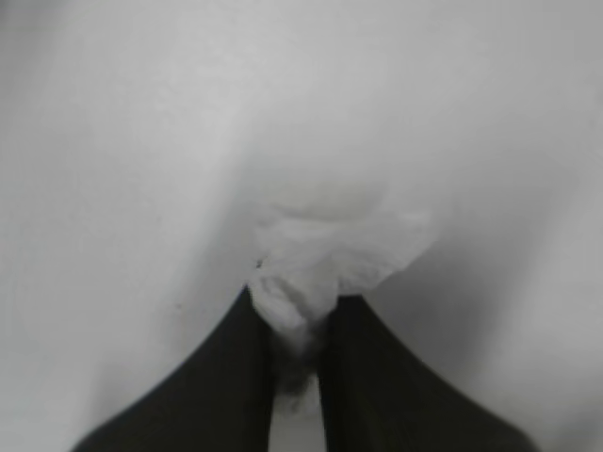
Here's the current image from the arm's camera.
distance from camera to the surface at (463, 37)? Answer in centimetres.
11.3 cm.
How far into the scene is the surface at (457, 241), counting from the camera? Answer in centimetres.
12.2 cm.
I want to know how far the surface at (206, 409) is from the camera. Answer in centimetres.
6.4 cm.
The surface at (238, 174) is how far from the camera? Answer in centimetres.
11.9 cm.
